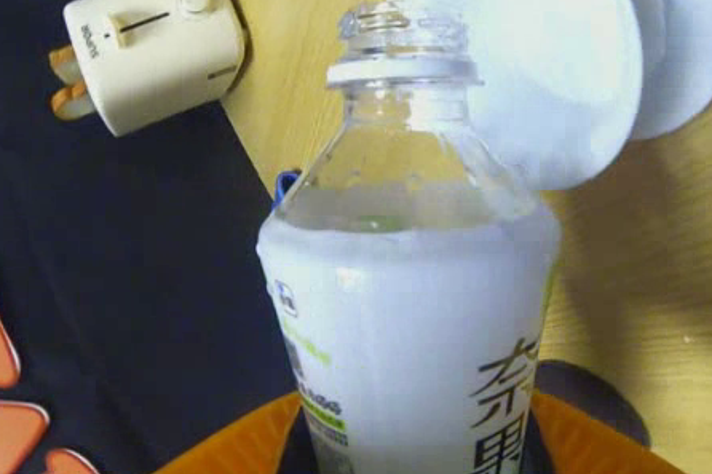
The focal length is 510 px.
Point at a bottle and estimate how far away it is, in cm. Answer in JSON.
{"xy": [407, 238], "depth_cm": 7.9}
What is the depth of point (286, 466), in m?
0.092
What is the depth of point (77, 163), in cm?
53.8
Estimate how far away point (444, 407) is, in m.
0.084
